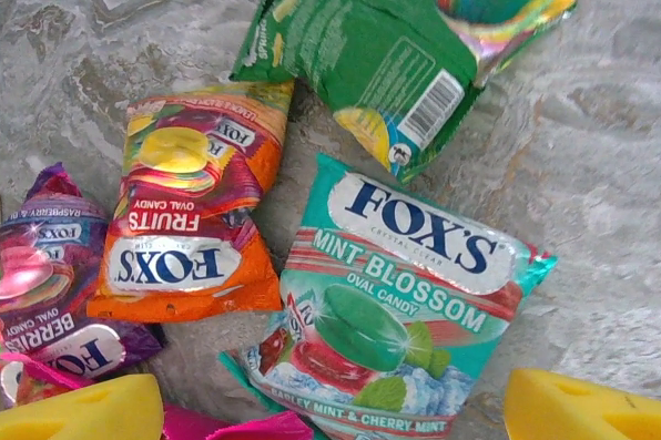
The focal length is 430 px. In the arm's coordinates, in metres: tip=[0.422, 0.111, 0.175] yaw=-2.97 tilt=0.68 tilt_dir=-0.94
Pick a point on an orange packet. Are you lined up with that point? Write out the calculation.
Orange packet: pixel (185, 256)
Where the gripper would land, going straight down: (419, 338)
Offset right in the picture ≈ -0.134 m
Offset up in the picture ≈ 0.046 m
Picture right, in the arm's axes = (cos(yaw), sin(yaw)) = (cos(-2.97), sin(-2.97)) = (-0.985, -0.171)
Picture up, in the arm's axes = (-sin(yaw), cos(yaw)) = (0.171, -0.985)
Move = offset right * picture right + offset up * picture up = -0.134 * (-0.985, -0.171) + 0.046 * (0.171, -0.985) = (0.140, -0.022) m
Goal = tip + move = (0.422, 0.111) + (0.140, -0.022) = (0.562, 0.089) m
Distance to move = sqrt(0.140^2 + (-0.022)^2) = 0.142 m
Lined up (within 0.02 m)? 0.142 >= 0.02, so no
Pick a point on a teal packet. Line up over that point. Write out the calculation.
Teal packet: pixel (402, 292)
Where the gripper would land, going straight down: (419, 338)
Offset right in the picture ≈ -0.006 m
Offset up in the picture ≈ 0.022 m
Picture right, in the arm's axes = (cos(yaw), sin(yaw)) = (cos(-2.97), sin(-2.97)) = (-0.985, -0.171)
Picture up, in the arm's axes = (-sin(yaw), cos(yaw)) = (0.171, -0.985)
Move = offset right * picture right + offset up * picture up = -0.006 * (-0.985, -0.171) + 0.022 * (0.171, -0.985) = (0.010, -0.021) m
Goal = tip + move = (0.422, 0.111) + (0.010, -0.021) = (0.432, 0.090) m
Distance to move = sqrt(0.010^2 + (-0.021)^2) = 0.023 m
Lined up already (within 0.02 m)? 0.023 >= 0.02, so no
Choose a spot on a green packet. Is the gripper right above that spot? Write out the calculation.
Green packet: pixel (399, 51)
Where the gripper would land, going straight down: (419, 338)
Offset right in the picture ≈ 0.002 m
Offset up in the picture ≈ 0.135 m
Picture right, in the arm's axes = (cos(yaw), sin(yaw)) = (cos(-2.97), sin(-2.97)) = (-0.985, -0.171)
Picture up, in the arm's axes = (-sin(yaw), cos(yaw)) = (0.171, -0.985)
Move = offset right * picture right + offset up * picture up = 0.002 * (-0.985, -0.171) + 0.135 * (0.171, -0.985) = (0.021, -0.133) m
Goal = tip + move = (0.422, 0.111) + (0.021, -0.133) = (0.443, -0.022) m
Distance to move = sqrt(0.021^2 + (-0.133)^2) = 0.135 m
Lined up (within 0.02 m)? 0.135 >= 0.02, so no
